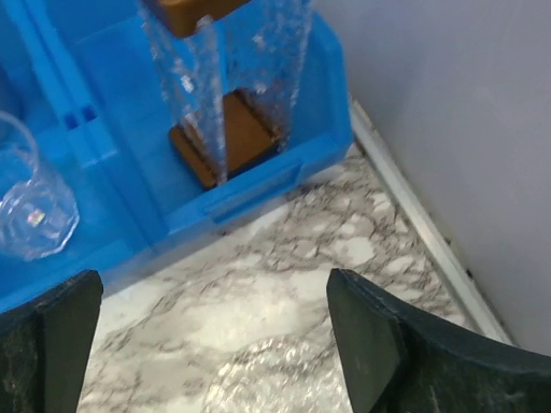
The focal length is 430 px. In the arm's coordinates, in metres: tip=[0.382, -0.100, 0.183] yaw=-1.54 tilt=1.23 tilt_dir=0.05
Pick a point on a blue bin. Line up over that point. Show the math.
Blue bin: at (82, 27)
Spot straight below the gripper: (232, 329)
Offset right in the image ≈ -0.128 m
Offset up in the image ≈ 0.260 m
Image right, in the arm's axes = (cos(yaw), sin(yaw)) = (cos(-1.54), sin(-1.54)) = (0.031, -1.000)
Image up, in the arm's axes = (-sin(yaw), cos(yaw)) = (1.000, 0.031)
Move = offset right * image right + offset up * image up = -0.128 * (0.031, -1.000) + 0.260 * (1.000, 0.031) = (0.256, 0.136) m
Goal = tip + move = (0.382, -0.100) + (0.256, 0.136) = (0.638, 0.036) m
Distance to move = sqrt(0.256^2 + 0.136^2) = 0.290 m
Lined up before moving (within 0.02 m)? 0.290 >= 0.02, so no
